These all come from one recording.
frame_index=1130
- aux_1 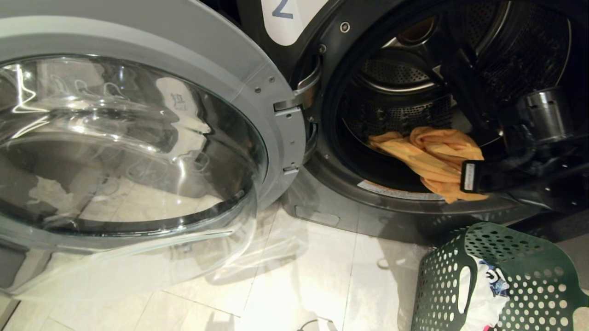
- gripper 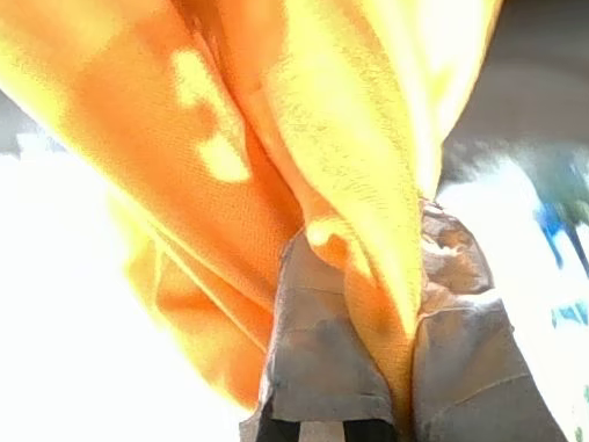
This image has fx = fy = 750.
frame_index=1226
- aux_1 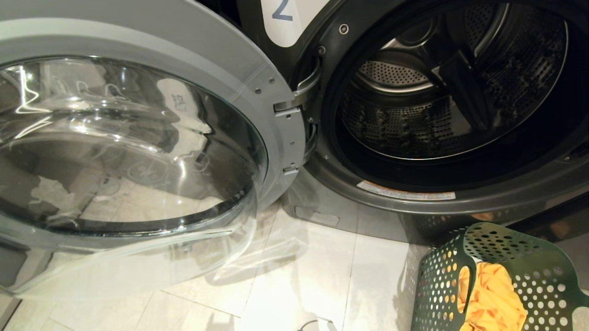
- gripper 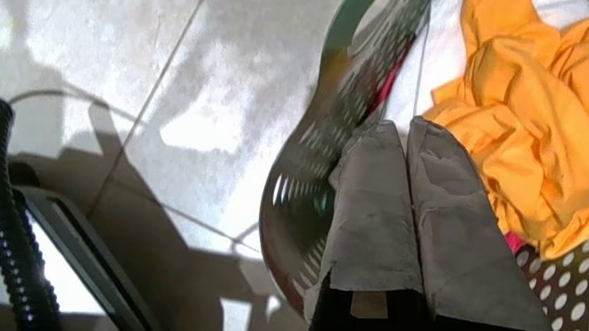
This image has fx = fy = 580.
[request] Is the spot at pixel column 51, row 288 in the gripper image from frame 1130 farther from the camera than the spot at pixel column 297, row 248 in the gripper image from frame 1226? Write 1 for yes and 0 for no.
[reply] 1
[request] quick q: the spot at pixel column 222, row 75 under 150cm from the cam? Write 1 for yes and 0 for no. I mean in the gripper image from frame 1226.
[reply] 1
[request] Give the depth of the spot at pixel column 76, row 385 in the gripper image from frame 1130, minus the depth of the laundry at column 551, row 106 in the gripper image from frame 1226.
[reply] 18.4cm
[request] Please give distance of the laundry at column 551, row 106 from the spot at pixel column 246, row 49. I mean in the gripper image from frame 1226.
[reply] 33.6cm
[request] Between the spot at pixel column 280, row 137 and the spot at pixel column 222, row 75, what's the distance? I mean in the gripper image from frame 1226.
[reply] 9.2cm
